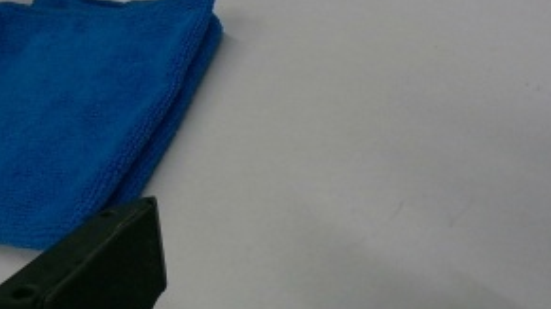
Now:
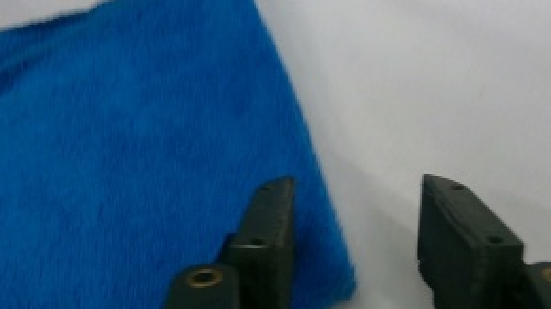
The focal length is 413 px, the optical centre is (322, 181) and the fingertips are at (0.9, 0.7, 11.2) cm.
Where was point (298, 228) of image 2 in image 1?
[131, 47]
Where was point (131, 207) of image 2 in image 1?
[59, 50]
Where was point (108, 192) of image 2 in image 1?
[40, 54]
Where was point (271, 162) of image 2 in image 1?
[136, 25]
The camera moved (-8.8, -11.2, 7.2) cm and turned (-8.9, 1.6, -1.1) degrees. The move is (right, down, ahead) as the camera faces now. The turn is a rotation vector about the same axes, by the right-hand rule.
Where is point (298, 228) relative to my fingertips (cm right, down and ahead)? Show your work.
Same point in image 1: (131, 47)
Lens distortion: small
With the camera's turn undone = (131, 47) rotated by (8.9, -1.6, 1.1) degrees = (107, -35)
Disparity in y = -35 − 228 = -263 px
Pixels from centre = -35 − 181 = -216 px
Depth = (focal length × move down − pixels from centre × move ahead) ÷ disparity = (413 × (-11.2) − (-216) × 7.2) ÷ (-263) = (-4625.6 − (-1555.2)) ÷ (-263) = -3070.4 ÷ (-263) = 11.7 cm
Right of the camera = (x − centre x) × depth ÷ focal length = (298 − 322) × 11.7 ÷ 413 = -0.7 cm
Down from the camera = (y − centre y) × depth ÷ focal length = (228 − 181) × 11.7 ÷ 413 = 1.3 cm
Offset = (right, down, depth) − fingertips = (-0.7, 1.3, 11.7) − (0.9, 0.7, 11.2) = (-1.6, 0.6, 0.5) cm
Would closing now pinch that exact spot? yes
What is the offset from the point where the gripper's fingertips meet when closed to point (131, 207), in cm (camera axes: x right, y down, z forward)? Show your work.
Same point in image 1: (59, 50)
Lens distortion: small
With the camera's turn undone = (59, 50) rotated by (8.9, -1.6, 1.1) degrees = (27, -34)
Disparity in y = -34 − 207 = -241 px
Pixels from centre = -34 − 181 = -215 px
Depth = (focal length × move down − pixels from centre × move ahead) ÷ disparity = (413 × (-11.2) − (-215) × 7.2) ÷ (-241) = (-4625.6 − (-1548)) ÷ (-241) = -3077.6 ÷ (-241) = 12.8 cm
Right of the camera = (x − centre x) × depth ÷ focal length = (131 − 322) × 12.8 ÷ 413 = -5.9 cm
Down from the camera = (y − centre y) × depth ÷ focal length = (207 − 181) × 12.8 ÷ 413 = 0.8 cm
Offset = (right, down, depth) − fingertips = (-5.9, 0.8, 12.8) − (0.9, 0.7, 11.2) = (-6.8, 0.1, 1.6) cm
Would closing now pinch that exact spot? no
